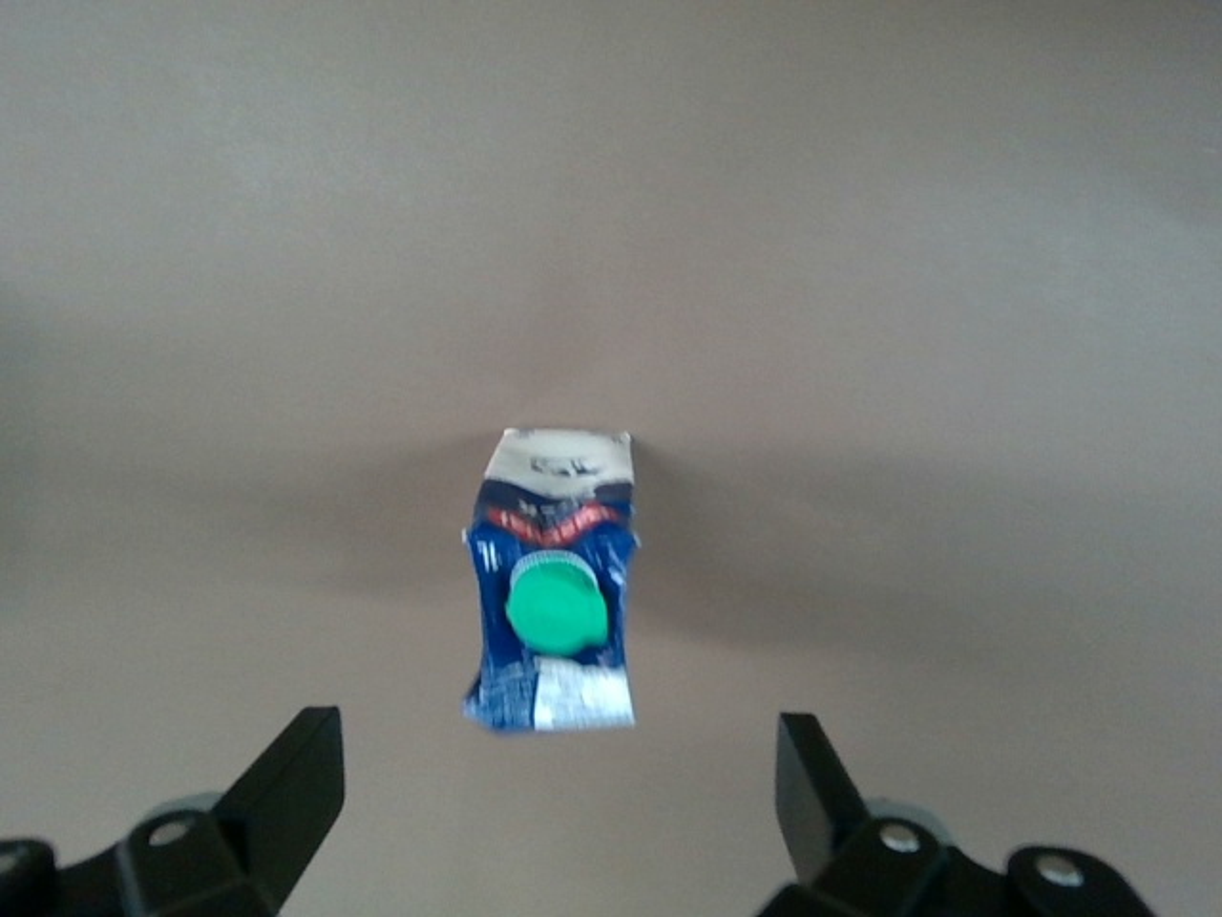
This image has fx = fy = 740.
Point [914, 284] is 0 centimeters above the table.
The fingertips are 29 centimeters off the table.
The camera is 43 centimeters above the table.
